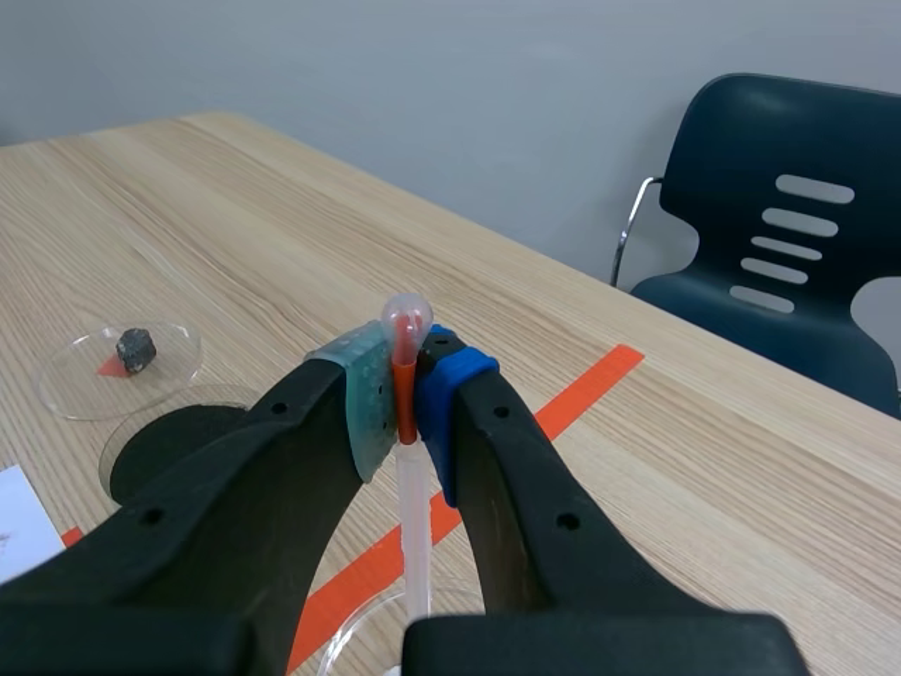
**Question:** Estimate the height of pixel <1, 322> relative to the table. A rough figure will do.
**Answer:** Its height is 0 centimetres.

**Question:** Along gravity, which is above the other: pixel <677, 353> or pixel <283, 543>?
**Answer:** Pixel <283, 543> is higher.

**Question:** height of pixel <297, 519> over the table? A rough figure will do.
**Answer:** Its height is 16 centimetres.

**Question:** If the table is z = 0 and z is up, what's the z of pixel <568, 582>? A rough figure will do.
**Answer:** It's 18 centimetres up.

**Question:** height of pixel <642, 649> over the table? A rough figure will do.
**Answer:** It's 19 centimetres up.

